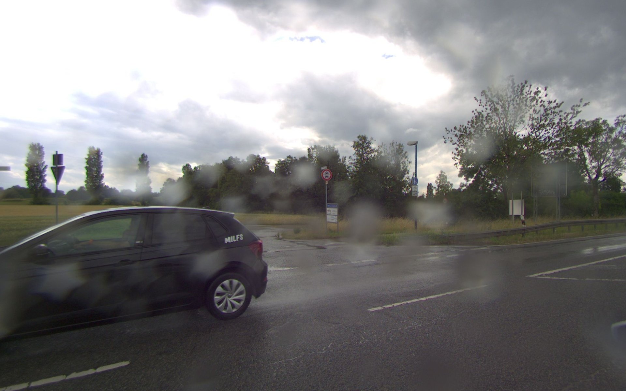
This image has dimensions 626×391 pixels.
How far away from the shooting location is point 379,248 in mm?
11044

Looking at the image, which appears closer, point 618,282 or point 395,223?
point 618,282

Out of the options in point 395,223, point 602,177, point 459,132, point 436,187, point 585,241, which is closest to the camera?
point 585,241

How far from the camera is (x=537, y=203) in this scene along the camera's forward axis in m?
59.4

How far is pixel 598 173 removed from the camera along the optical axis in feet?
114

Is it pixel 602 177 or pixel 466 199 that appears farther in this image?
pixel 466 199

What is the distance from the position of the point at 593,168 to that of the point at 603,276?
36656 mm

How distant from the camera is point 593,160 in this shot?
35.7 m

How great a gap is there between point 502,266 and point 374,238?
20.7 feet

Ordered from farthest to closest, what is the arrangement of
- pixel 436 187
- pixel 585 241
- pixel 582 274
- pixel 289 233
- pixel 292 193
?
pixel 292 193
pixel 436 187
pixel 585 241
pixel 582 274
pixel 289 233

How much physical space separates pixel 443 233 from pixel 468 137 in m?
20.7

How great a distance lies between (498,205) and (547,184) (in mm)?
19456

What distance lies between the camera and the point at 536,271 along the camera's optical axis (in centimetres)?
704

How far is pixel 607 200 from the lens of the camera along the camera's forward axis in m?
58.2

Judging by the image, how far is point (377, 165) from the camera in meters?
43.6

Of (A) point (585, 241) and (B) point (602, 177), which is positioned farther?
(B) point (602, 177)

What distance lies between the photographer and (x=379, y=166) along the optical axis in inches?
1598

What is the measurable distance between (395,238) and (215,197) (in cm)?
7078

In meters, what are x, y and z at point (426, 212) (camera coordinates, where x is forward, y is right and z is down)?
(42.68, 14.79, 1.93)

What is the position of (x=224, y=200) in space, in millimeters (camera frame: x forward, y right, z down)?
(72481, -20495, 524)

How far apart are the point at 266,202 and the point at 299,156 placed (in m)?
13.9

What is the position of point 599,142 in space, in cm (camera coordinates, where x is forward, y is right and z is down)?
(3645, 3227, -606)

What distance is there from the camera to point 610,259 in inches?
338
